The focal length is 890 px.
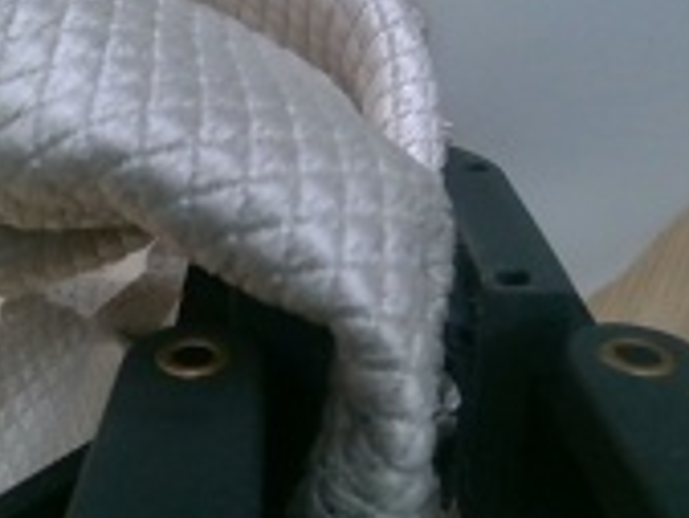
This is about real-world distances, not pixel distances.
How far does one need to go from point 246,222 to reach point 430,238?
1.6 centimetres

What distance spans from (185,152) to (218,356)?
1.9 centimetres

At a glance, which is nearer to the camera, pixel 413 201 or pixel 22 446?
pixel 413 201

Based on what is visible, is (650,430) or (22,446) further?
(22,446)

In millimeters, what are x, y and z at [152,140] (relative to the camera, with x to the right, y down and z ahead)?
(-14, -8, 62)

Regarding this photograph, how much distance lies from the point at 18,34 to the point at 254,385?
0.105 feet

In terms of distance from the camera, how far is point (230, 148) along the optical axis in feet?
0.209

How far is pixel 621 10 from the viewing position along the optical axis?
99mm

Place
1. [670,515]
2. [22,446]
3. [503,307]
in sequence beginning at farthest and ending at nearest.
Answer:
[22,446]
[503,307]
[670,515]

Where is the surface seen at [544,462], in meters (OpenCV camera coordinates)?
(0.017, 0.017, 0.078)

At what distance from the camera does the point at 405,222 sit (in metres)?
0.071

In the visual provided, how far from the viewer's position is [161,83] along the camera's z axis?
62 millimetres

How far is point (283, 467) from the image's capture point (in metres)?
0.080

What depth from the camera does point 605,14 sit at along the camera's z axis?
0.327 feet

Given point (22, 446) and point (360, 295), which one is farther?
point (22, 446)

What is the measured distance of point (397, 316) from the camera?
0.226 feet

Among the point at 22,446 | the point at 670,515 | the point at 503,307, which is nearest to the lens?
the point at 670,515

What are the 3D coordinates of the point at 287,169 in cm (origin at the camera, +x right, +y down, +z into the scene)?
(-0.4, -0.7, 6.6)

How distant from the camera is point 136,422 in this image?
66 mm

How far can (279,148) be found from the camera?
66 mm

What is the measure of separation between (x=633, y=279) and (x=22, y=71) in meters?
0.150

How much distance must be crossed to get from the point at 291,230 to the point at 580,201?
59 mm
